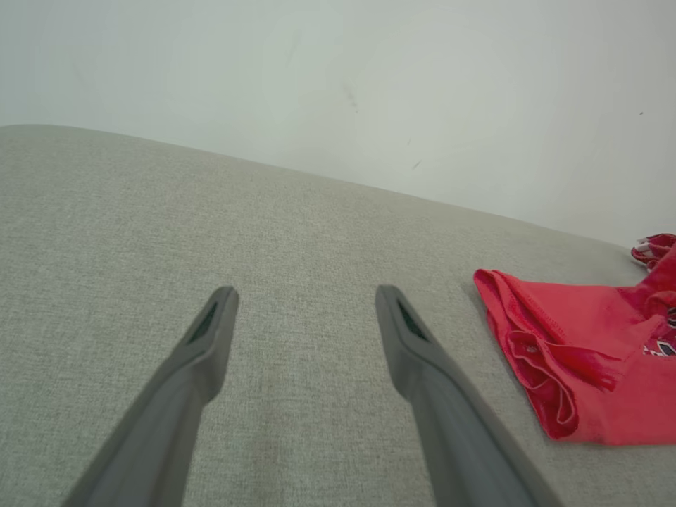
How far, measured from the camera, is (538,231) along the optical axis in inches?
20.43

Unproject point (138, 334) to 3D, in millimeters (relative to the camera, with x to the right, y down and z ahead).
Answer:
(-110, 45, 176)

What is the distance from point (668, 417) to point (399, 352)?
29.1cm

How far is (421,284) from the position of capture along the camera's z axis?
29.1cm

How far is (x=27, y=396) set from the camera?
0.136m

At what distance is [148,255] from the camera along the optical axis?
0.738 ft

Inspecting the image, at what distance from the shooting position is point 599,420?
21.8 cm

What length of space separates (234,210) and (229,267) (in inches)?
3.23

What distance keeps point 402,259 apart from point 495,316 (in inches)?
3.42

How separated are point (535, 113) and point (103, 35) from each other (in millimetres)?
756

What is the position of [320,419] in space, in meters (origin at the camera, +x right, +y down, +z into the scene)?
(-0.009, 0.087, 0.175)

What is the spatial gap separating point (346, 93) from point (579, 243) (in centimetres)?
42.9

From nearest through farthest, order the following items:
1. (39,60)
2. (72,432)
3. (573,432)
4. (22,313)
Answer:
(72,432)
(22,313)
(573,432)
(39,60)

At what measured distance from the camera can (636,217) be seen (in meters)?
0.865

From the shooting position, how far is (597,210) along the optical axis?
83.3 centimetres

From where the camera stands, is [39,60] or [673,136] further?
[673,136]

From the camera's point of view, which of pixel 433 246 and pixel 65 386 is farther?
pixel 433 246

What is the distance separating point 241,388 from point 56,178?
0.857 feet

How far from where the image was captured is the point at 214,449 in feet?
0.488

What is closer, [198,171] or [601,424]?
[601,424]

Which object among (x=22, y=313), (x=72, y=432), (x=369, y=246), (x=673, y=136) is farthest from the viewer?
(x=673, y=136)

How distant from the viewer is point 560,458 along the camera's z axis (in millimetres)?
208

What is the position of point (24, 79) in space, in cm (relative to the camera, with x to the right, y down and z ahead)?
(-51.2, -28.9, 49.9)
